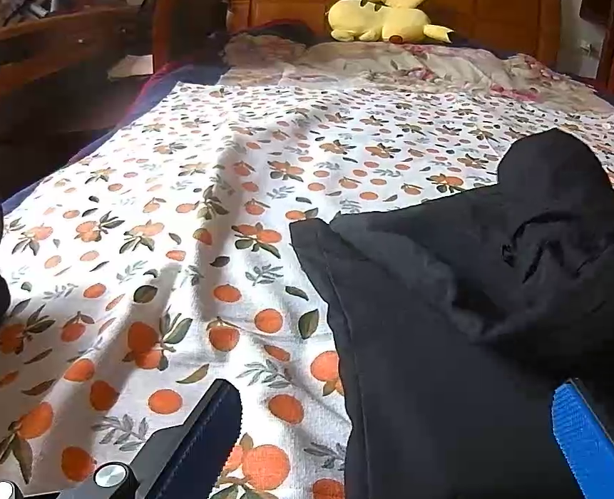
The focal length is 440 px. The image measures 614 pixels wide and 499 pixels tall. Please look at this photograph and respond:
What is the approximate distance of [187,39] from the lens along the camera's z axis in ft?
4.144

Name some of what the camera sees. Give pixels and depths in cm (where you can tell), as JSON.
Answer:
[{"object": "yellow plush toy", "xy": [386, 16], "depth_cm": 154.0}, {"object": "orange-patterned bedsheet", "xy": [229, 186], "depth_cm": 48.0}, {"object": "black garment", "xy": [513, 328]}]

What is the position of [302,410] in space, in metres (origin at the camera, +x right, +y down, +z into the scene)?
(-0.005, 0.092, 0.242)

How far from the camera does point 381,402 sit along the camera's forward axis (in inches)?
7.76

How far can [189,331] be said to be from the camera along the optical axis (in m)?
0.291

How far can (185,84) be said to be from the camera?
1057 millimetres

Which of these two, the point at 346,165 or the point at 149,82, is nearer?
the point at 346,165

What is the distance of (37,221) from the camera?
45.1cm

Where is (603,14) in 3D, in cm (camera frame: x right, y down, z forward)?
(135.1, -117.9, 153.2)

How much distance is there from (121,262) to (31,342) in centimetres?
11.9

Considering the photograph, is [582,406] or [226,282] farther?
[226,282]

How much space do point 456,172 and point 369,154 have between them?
0.420 feet

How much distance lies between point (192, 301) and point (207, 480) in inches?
9.07

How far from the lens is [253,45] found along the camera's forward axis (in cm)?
147.0

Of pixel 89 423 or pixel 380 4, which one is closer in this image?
pixel 89 423

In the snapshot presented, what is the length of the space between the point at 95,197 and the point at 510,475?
517 mm

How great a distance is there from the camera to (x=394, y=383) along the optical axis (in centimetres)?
20.4

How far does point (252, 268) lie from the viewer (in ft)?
1.187
